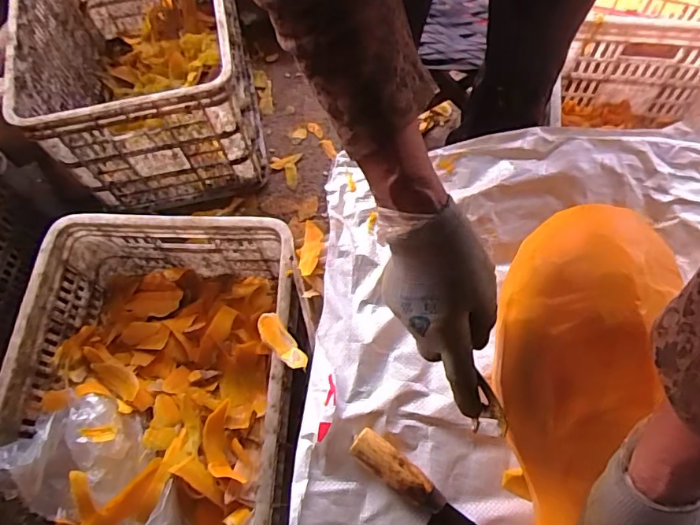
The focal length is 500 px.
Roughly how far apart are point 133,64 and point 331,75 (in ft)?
3.56

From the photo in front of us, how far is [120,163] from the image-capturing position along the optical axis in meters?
0.93

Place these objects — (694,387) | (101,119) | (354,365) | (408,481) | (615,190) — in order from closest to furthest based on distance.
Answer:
(694,387) < (408,481) < (354,365) < (615,190) < (101,119)

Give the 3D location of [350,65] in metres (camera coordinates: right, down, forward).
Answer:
(0.002, -0.126, 0.333)

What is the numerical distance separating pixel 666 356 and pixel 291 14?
1.013 feet

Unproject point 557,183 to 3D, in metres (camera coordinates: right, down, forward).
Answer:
(0.237, -0.088, 0.566)

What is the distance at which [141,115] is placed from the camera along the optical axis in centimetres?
82.9

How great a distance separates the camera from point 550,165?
572 millimetres

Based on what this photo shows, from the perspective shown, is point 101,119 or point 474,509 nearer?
point 474,509

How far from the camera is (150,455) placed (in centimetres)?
66.0

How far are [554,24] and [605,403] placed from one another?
447mm

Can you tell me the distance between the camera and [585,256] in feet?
1.25

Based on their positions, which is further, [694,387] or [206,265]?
[206,265]

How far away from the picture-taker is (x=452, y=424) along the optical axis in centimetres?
47.8

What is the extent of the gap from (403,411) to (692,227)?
0.39 meters

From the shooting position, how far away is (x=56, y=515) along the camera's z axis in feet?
2.03

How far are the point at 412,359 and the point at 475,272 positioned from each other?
0.593 ft

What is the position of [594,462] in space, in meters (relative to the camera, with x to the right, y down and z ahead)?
(0.176, 0.144, 0.339)

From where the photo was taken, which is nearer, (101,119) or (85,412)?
(85,412)

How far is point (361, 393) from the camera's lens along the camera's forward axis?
49.3 centimetres

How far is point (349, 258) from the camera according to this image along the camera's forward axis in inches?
22.51

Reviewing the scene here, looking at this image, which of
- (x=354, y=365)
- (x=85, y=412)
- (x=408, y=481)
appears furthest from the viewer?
(x=85, y=412)

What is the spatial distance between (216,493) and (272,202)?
0.59 meters
